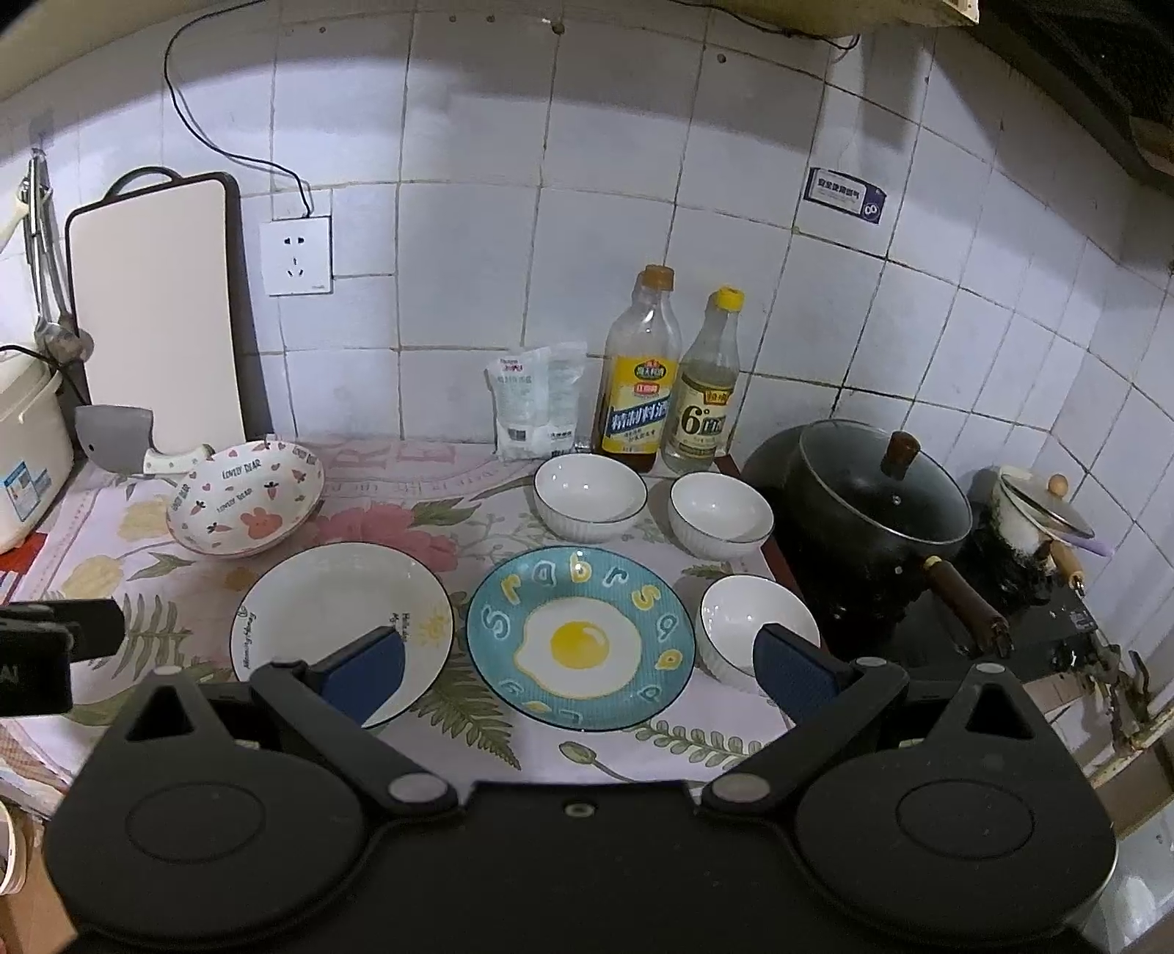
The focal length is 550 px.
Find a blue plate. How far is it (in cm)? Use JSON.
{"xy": [580, 637], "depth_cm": 48.2}
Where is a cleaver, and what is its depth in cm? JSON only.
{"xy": [111, 432], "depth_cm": 51.2}
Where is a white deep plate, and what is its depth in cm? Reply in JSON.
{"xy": [328, 594], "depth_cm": 47.9}
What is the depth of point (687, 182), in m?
0.52
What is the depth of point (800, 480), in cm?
59.1
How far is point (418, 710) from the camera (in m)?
0.41
